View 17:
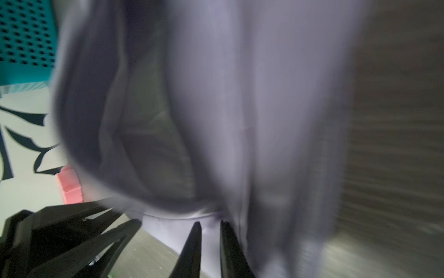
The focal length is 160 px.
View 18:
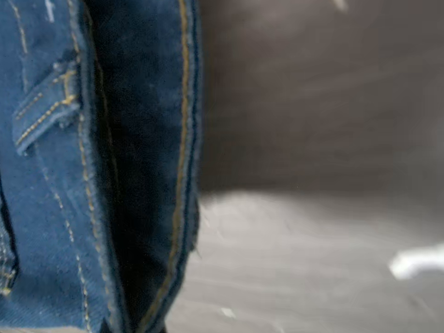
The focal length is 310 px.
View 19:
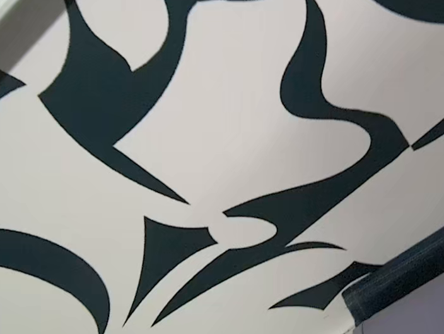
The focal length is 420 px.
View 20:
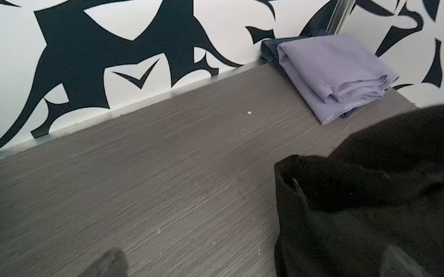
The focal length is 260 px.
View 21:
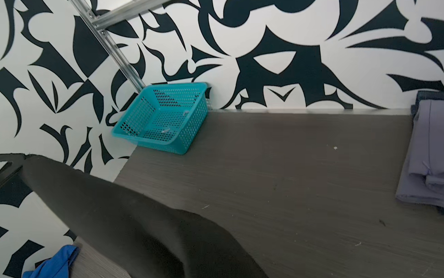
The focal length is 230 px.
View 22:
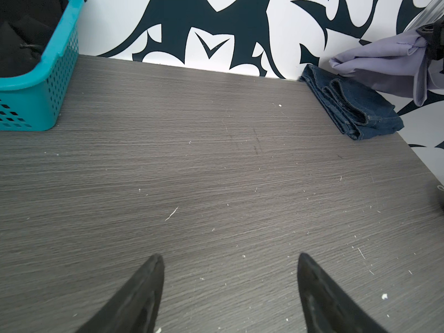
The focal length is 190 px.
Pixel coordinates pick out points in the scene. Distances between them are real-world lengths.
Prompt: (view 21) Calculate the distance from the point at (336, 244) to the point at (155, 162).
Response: 59.0 centimetres

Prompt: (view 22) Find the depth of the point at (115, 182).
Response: 26.8 centimetres

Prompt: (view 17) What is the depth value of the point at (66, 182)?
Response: 45.8 centimetres

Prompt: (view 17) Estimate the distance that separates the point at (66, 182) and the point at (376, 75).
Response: 64.8 centimetres

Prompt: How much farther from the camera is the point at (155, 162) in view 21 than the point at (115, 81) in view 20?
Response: 32.8 centimetres

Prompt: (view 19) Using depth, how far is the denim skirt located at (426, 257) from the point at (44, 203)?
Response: 33.4 centimetres

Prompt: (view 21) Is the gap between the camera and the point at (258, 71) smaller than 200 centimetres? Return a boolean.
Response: true

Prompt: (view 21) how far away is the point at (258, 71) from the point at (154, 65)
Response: 41.5 centimetres

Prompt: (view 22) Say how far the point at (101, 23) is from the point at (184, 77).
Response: 18.4 centimetres

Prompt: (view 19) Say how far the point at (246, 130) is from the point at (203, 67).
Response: 5.7 centimetres

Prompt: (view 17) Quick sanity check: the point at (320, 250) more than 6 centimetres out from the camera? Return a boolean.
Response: true

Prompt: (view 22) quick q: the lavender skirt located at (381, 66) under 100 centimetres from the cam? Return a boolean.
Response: true

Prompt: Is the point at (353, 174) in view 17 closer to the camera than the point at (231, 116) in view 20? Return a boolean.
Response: true

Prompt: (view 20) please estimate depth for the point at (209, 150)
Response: 46.9 centimetres

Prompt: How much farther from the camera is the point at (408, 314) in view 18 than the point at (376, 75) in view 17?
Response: 5.4 centimetres

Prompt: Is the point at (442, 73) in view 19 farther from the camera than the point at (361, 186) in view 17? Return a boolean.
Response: true

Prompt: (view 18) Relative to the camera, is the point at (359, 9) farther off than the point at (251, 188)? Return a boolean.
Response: false

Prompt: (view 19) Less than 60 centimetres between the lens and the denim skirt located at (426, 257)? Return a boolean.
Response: true

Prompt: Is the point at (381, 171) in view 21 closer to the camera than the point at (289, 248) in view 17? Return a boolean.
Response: false

